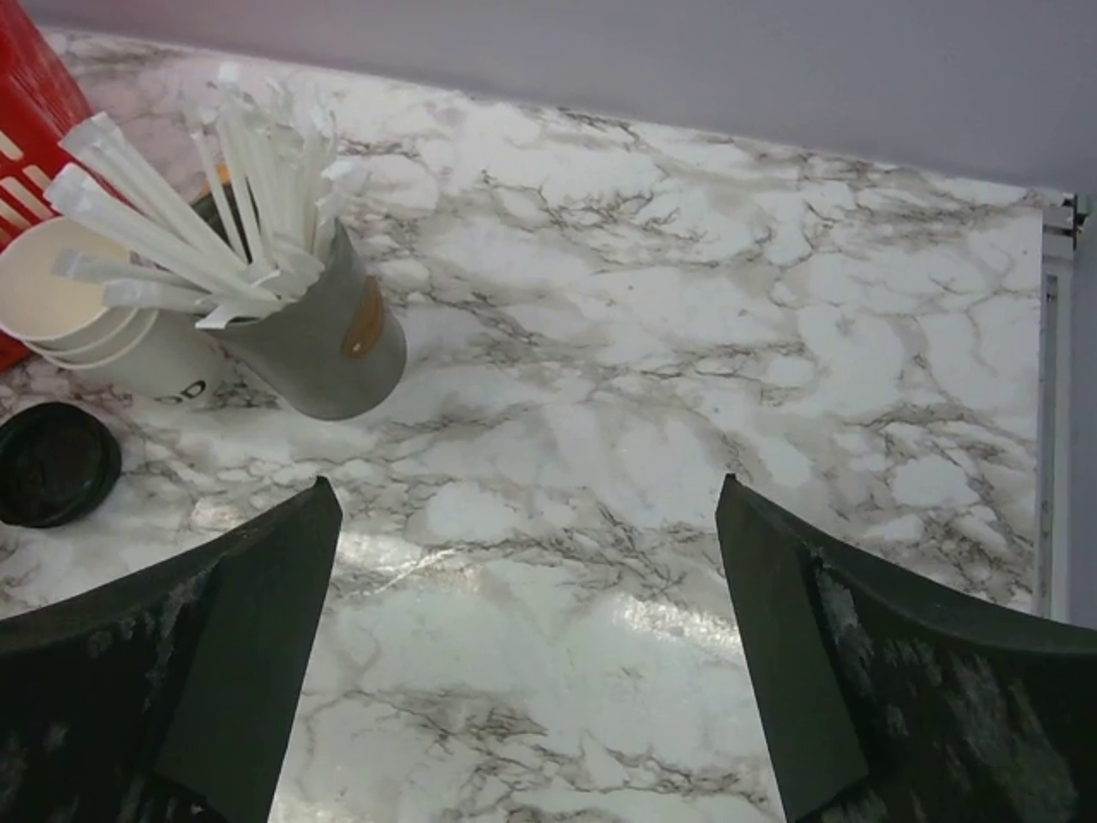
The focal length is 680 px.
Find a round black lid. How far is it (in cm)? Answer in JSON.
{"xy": [55, 465], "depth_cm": 49.8}
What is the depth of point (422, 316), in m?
0.54
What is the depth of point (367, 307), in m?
0.44
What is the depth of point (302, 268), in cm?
34.1
